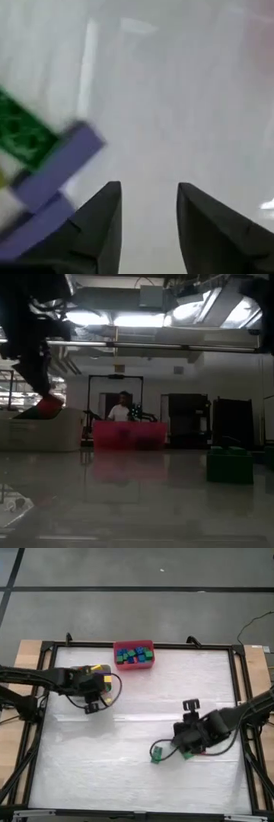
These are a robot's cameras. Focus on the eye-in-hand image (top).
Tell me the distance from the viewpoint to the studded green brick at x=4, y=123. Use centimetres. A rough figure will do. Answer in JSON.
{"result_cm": 20}
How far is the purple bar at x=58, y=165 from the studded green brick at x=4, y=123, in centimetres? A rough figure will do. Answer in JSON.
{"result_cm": 5}
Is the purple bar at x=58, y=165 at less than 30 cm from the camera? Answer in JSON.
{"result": true}
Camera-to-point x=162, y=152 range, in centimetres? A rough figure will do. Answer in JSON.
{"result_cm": 28}
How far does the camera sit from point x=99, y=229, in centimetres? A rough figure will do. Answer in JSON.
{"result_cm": 7}
